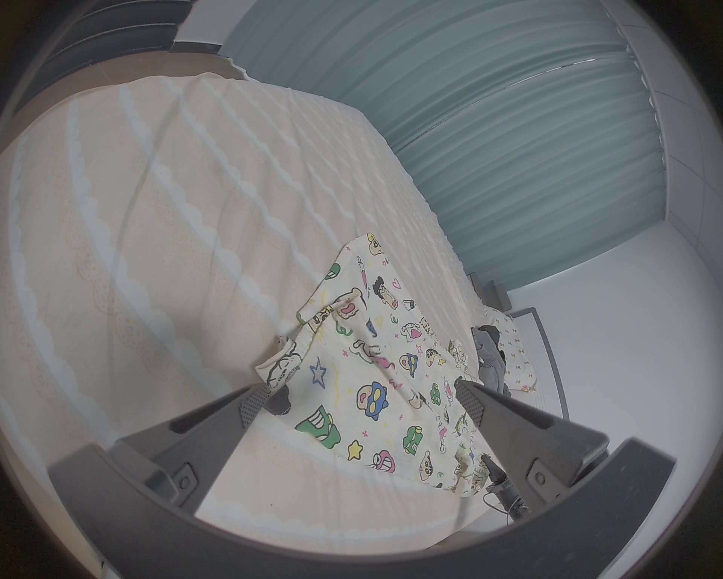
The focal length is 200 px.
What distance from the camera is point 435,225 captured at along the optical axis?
1025 millimetres

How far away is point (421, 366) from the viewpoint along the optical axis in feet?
1.152

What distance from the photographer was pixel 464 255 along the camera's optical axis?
1609 millimetres

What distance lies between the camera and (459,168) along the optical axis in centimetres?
111.9

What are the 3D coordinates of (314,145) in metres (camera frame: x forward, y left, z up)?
(0.341, 0.094, 0.296)

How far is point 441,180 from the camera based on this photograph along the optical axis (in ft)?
3.962

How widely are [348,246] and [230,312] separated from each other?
193 millimetres

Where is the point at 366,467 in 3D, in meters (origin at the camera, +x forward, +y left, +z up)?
(0.167, -0.008, -0.194)

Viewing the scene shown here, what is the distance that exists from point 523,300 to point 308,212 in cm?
214.2

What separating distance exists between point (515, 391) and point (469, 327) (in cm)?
90.8

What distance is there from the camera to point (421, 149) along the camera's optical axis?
3.577ft

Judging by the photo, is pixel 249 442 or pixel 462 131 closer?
pixel 249 442

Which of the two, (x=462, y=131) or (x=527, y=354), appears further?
(x=527, y=354)

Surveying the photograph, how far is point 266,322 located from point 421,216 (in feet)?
2.702

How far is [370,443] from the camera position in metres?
0.179

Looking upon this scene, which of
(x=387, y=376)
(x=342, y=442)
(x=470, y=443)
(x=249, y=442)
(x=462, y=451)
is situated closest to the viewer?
(x=249, y=442)

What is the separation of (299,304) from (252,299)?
0.050m

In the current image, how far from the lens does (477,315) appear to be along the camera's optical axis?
112.0cm

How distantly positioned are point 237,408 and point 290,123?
456mm

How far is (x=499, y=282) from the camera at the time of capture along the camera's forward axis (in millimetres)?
1747

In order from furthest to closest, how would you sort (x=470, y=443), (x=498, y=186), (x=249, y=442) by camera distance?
(x=498, y=186) > (x=470, y=443) > (x=249, y=442)

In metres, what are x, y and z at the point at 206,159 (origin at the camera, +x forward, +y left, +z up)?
(0.154, 0.168, 0.142)

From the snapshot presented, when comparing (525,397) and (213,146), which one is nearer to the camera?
(213,146)
